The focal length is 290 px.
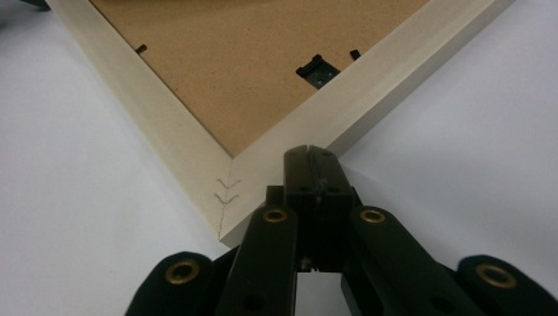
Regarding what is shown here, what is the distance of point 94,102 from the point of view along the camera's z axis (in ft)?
0.56

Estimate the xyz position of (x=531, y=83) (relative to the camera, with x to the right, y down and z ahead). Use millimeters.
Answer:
(115, -34, 130)

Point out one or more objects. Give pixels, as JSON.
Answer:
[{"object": "corner joint", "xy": [224, 191]}, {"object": "small black hanger clip", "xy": [317, 70]}]

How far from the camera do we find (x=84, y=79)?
0.18 metres

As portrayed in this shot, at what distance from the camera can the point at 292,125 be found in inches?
5.33

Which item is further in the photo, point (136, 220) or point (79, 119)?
point (79, 119)

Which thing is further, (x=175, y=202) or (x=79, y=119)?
(x=79, y=119)

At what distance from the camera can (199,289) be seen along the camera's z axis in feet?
0.18

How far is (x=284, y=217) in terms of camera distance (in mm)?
72

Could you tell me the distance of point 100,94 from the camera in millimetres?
175

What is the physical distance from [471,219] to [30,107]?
0.25m

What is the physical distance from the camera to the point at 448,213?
110 millimetres

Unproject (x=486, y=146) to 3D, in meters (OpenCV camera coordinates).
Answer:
(0.087, -0.005, 0.119)

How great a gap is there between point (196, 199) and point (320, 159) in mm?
52

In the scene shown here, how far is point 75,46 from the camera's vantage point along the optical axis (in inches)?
8.00

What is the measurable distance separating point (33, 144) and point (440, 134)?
0.22 m
